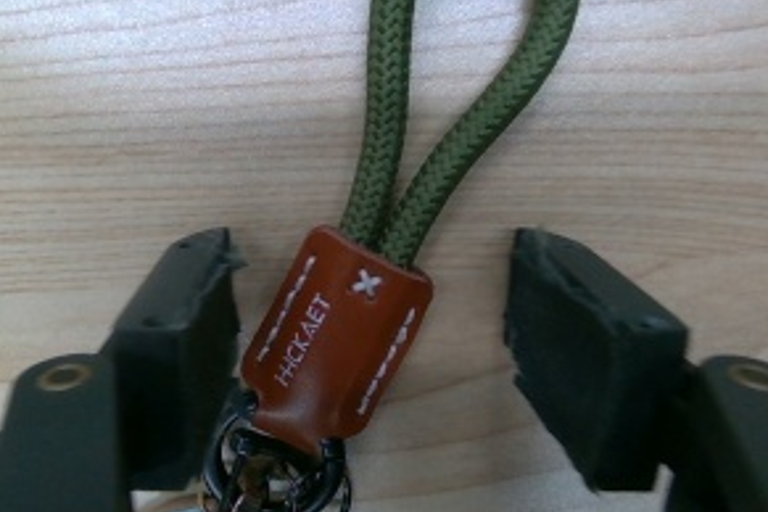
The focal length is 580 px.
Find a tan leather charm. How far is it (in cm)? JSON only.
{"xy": [333, 339], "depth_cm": 9.7}
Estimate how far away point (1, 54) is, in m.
0.10
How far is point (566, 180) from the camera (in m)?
0.10
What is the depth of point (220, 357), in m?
0.08
